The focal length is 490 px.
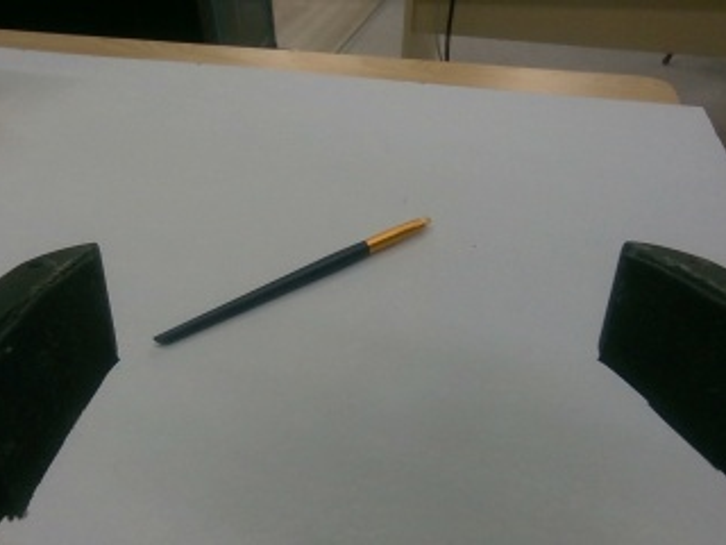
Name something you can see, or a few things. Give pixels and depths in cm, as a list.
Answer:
- stick (291, 280): 23.2 cm

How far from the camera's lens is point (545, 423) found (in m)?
0.183

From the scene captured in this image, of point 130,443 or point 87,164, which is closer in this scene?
point 130,443

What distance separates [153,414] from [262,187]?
0.503ft

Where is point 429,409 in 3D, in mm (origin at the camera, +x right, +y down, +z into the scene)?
(25, 51, 188)

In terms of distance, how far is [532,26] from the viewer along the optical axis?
1.432 m

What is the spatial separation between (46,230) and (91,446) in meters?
0.148

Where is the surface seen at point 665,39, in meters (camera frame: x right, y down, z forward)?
(0.800, -0.618, 1.372)

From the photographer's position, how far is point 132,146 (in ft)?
1.079

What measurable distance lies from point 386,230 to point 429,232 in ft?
0.078

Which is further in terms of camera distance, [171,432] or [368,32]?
[368,32]

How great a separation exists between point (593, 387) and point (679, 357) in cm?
12.4

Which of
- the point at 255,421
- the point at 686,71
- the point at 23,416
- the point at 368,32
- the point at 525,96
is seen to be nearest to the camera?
the point at 23,416

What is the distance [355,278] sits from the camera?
0.238 m

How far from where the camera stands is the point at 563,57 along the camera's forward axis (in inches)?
82.96

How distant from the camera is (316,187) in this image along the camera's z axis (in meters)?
0.293

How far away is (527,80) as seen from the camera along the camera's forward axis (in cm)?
44.1

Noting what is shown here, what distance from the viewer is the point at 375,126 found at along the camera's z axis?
347 mm
